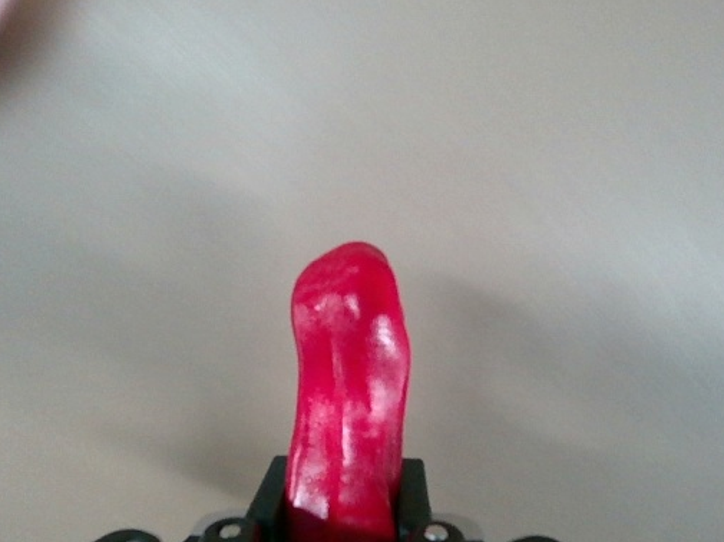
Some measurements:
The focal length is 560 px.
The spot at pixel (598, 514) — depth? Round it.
0.25 m.

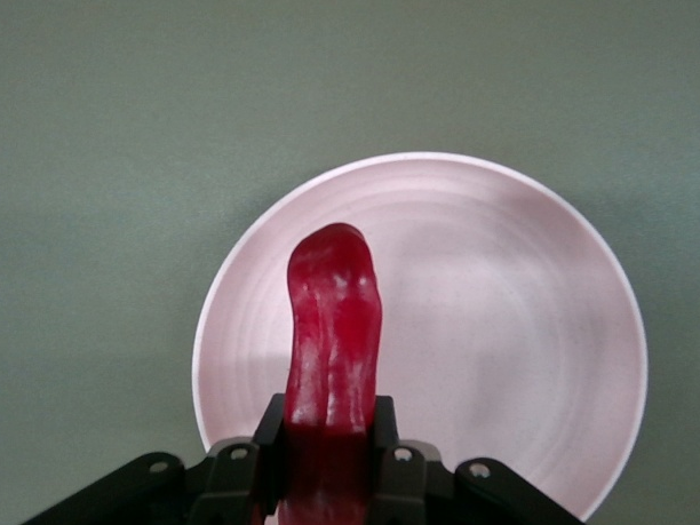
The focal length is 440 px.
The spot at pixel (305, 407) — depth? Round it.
0.13 m.

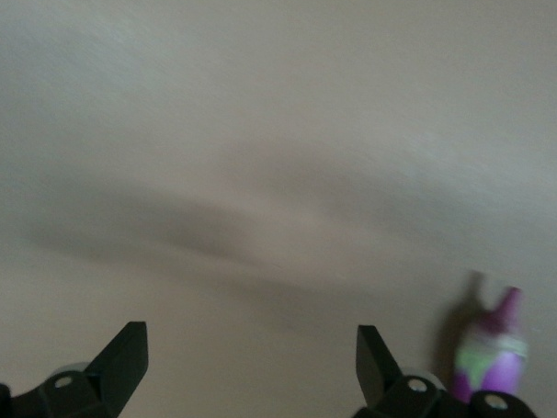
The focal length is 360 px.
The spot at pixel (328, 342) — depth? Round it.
0.26 m.

